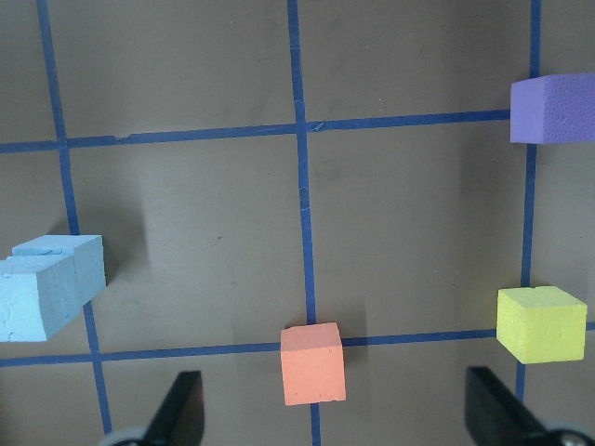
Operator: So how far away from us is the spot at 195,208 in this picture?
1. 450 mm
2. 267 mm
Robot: 1.
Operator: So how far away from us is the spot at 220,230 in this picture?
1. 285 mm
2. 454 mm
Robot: 2.
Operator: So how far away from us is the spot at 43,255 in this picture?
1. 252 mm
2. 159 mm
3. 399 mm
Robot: 3.
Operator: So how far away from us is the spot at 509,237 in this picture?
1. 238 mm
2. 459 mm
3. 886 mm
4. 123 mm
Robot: 2.
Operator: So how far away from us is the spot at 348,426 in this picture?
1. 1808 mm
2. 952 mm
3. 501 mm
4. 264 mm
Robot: 3.
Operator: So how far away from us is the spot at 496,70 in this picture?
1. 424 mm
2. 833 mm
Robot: 1.
